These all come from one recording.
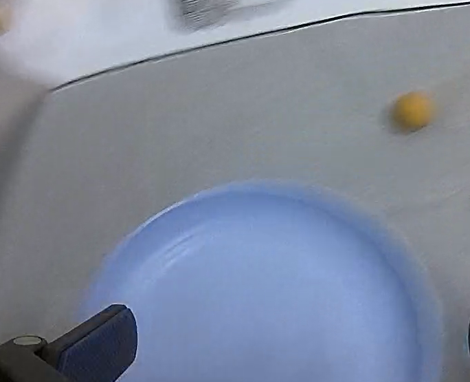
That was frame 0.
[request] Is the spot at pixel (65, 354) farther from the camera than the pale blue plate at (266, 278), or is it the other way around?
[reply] the pale blue plate at (266, 278)
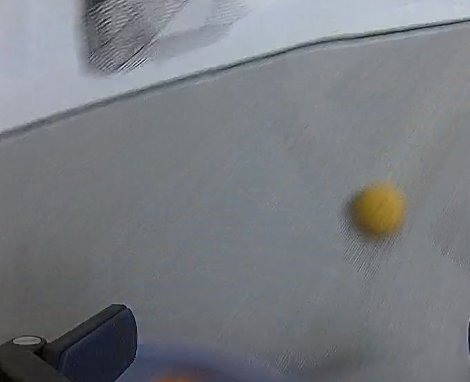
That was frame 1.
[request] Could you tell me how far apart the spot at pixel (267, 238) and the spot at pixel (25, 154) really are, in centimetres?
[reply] 18.3 centimetres
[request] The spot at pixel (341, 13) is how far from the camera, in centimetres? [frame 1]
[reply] 34.2 centimetres
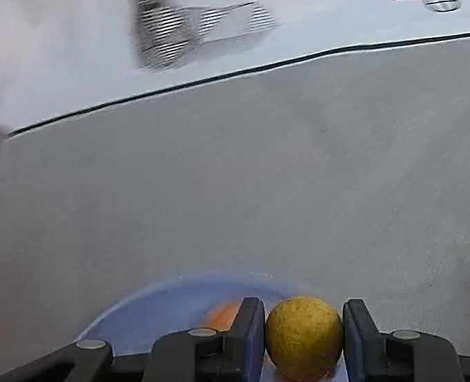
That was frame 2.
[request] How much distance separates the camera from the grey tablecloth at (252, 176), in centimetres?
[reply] 34.7 centimetres
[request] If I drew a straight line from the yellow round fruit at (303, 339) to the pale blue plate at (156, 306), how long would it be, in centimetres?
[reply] 16.7 centimetres
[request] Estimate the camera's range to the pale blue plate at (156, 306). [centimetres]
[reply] 27.9 centimetres
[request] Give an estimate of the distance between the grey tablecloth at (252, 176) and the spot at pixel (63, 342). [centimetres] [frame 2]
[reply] 16.6 centimetres
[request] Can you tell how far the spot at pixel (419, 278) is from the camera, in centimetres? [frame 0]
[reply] 26.0 centimetres
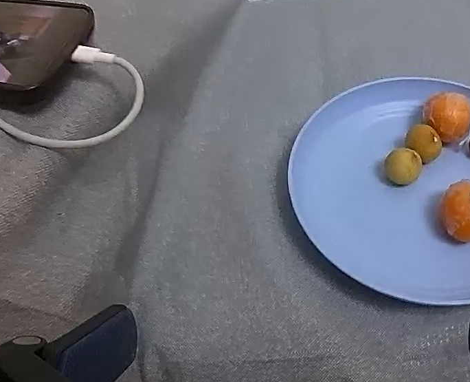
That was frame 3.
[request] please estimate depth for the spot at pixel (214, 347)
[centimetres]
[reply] 29.0 centimetres
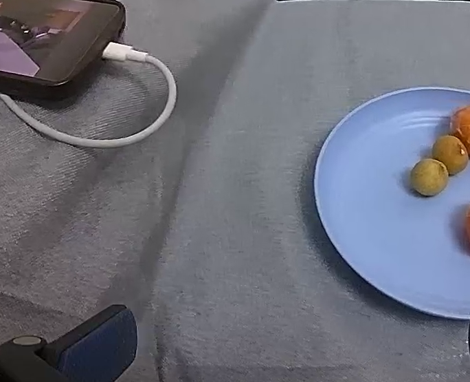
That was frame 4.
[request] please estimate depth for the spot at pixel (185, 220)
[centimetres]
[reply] 34.9 centimetres
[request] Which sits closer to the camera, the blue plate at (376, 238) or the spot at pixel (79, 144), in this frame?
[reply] the spot at pixel (79, 144)
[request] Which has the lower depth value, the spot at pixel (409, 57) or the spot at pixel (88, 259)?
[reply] the spot at pixel (88, 259)
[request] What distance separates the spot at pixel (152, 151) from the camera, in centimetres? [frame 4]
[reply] 30.3 centimetres
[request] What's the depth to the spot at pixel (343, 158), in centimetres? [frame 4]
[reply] 36.2 centimetres
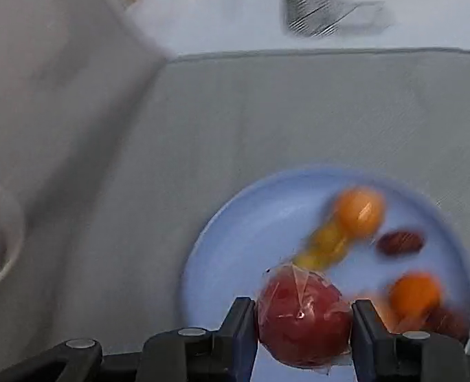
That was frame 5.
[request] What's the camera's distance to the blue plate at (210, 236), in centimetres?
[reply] 36.6 centimetres
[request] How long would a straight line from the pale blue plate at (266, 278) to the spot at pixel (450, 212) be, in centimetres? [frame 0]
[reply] 12.5 centimetres
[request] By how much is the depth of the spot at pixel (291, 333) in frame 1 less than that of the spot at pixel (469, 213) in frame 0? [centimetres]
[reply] 6.2 centimetres
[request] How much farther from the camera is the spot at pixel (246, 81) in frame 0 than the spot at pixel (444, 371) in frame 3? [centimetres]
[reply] 14.9 centimetres
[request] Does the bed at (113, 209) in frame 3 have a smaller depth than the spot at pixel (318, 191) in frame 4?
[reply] yes
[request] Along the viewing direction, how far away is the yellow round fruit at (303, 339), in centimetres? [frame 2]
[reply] 12.6 centimetres
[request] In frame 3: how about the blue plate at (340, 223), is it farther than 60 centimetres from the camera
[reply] no
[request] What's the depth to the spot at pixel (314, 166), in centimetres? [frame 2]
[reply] 34.4 centimetres
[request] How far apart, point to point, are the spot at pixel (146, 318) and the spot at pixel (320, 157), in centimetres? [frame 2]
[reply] 16.0 centimetres
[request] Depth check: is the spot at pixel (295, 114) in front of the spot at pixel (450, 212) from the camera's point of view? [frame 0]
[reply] no
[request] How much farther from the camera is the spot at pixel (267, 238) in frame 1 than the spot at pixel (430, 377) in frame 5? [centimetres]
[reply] 18.8 centimetres
